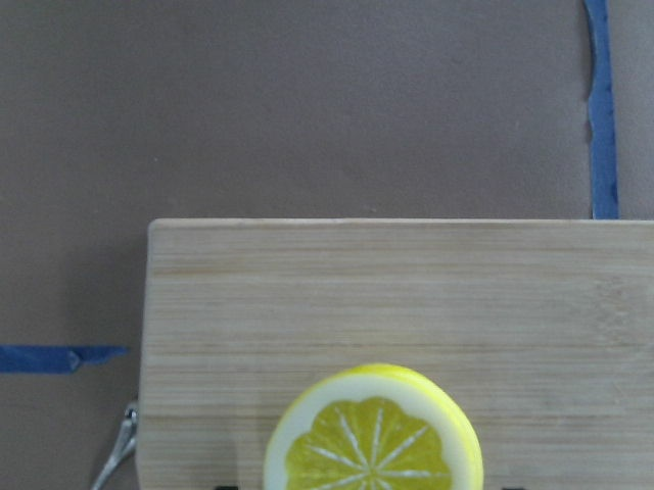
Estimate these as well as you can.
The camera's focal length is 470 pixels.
Let me know the depth of the surface at (487,337).
(A) 31.5 cm (B) 15.6 cm (C) 63.4 cm

(B)

Say how far the surface at (194,199) is from the surface at (605,431).
(A) 11.1 cm (B) 16.3 cm

(B)

Would you say the surface at (582,108) sits under 11 cm away from the camera?
(A) No (B) Yes

(A)

Please compute the straight-line distance between the surface at (576,348) and the surface at (304,317).
(A) 15.7 cm (B) 5.2 cm (C) 9.1 cm

(C)

